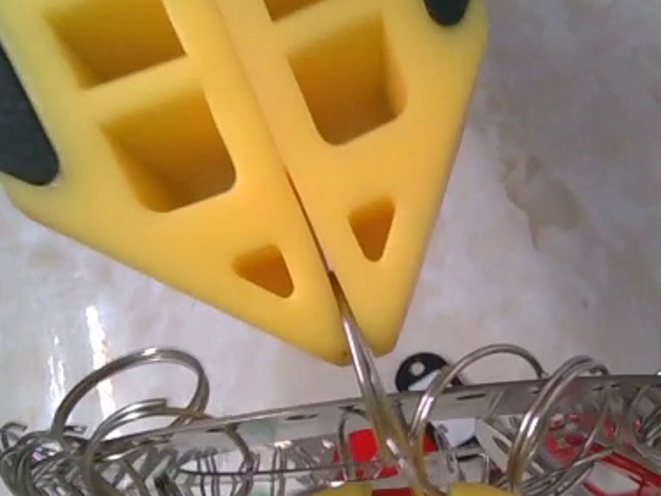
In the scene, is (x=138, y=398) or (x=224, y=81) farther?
(x=138, y=398)

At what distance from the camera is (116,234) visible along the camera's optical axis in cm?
7.0

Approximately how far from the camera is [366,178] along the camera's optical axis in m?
0.070

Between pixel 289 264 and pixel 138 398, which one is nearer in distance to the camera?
pixel 289 264

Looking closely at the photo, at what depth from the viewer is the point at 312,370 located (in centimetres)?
27.4

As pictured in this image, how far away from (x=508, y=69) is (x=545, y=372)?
14.6 centimetres

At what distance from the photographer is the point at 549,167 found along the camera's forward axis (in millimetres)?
297

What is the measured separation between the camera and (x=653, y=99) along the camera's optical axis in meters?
0.304

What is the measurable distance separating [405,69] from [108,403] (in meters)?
0.243

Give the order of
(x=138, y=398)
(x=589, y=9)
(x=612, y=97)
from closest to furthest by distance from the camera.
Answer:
1. (x=138, y=398)
2. (x=612, y=97)
3. (x=589, y=9)

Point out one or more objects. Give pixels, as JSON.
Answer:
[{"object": "red tag", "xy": [658, 495]}, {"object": "keyring", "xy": [461, 407]}]

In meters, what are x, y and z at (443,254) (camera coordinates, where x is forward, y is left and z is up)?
(0.287, -0.048, -0.003)

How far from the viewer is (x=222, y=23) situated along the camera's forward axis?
0.068m

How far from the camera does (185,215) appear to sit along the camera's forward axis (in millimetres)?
70

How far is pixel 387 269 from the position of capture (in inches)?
2.84

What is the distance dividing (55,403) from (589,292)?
0.711 feet

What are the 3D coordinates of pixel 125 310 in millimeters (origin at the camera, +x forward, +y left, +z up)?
(295, 83, -26)
